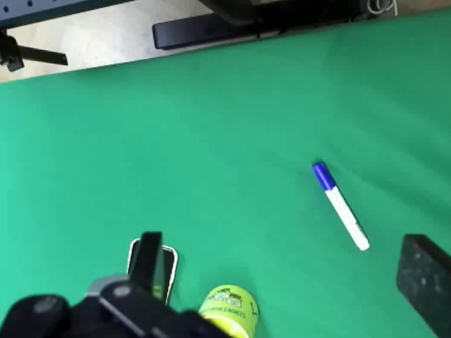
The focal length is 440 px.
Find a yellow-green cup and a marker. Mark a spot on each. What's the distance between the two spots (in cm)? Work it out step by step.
Yellow-green cup: pixel (229, 307), depth ~ 59.2 cm
Marker: pixel (341, 208), depth ~ 57.5 cm
Gap in the image plane ~ 19.7 cm
Depth gap = 59.2 - 57.5 = 1.7 cm
Straight-line distance = sqrt(gap in the image plane**2 + depth gap**2) = sqrt(19.7**2 + 1.7**2) = 19.8 cm
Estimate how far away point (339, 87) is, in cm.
54.9
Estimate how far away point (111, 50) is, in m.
1.490
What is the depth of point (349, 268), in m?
0.606
